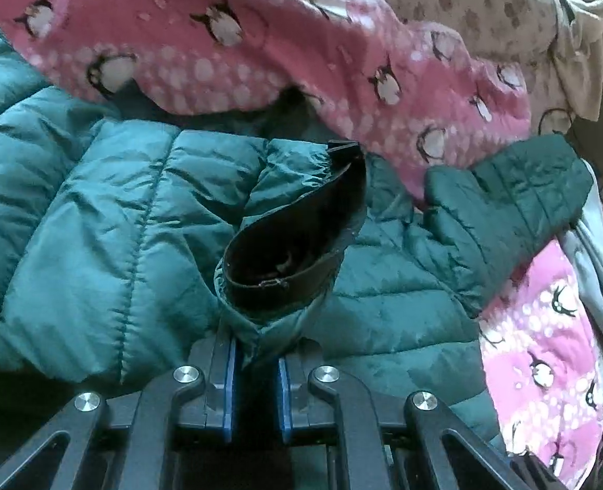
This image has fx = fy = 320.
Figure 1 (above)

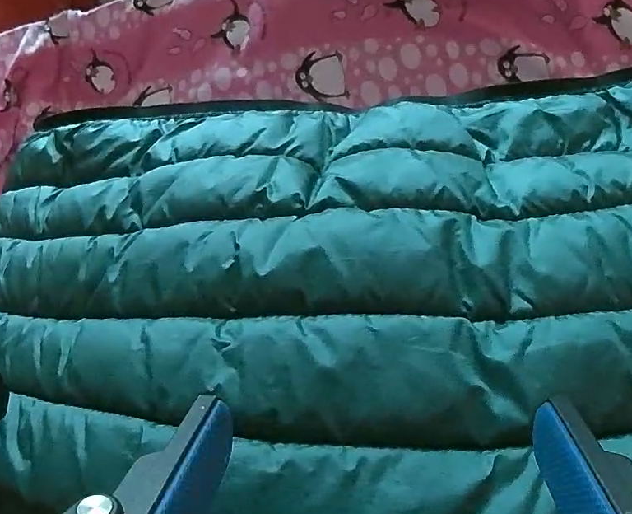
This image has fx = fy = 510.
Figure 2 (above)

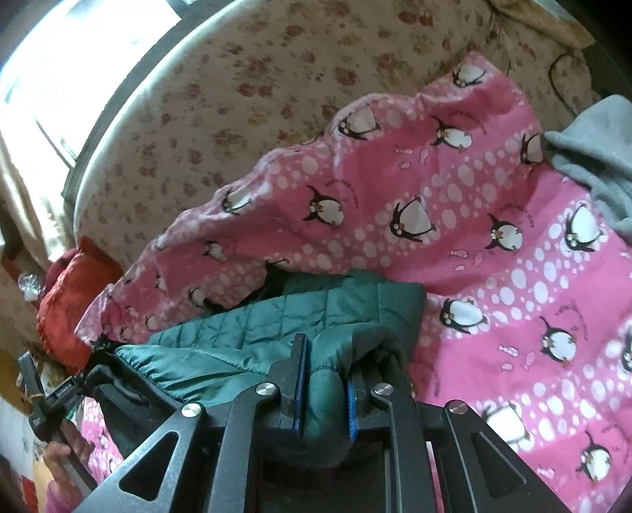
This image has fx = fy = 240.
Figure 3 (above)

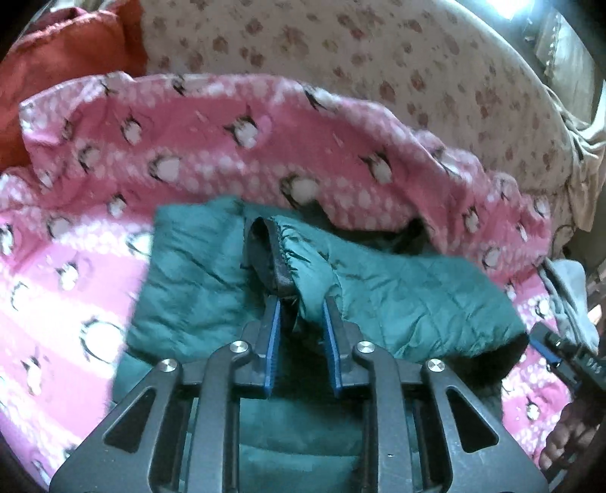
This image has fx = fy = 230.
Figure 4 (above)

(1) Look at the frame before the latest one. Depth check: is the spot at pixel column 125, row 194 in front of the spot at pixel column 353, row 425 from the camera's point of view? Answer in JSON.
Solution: {"result": false}
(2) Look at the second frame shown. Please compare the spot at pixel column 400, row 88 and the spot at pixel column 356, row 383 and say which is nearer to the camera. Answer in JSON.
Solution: {"result": "spot at pixel column 356, row 383"}
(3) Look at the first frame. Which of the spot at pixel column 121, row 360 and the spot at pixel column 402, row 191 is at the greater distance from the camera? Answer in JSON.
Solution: {"result": "spot at pixel column 402, row 191"}
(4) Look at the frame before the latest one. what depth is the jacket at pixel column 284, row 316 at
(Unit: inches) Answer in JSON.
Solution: {"result_in": 10.1}
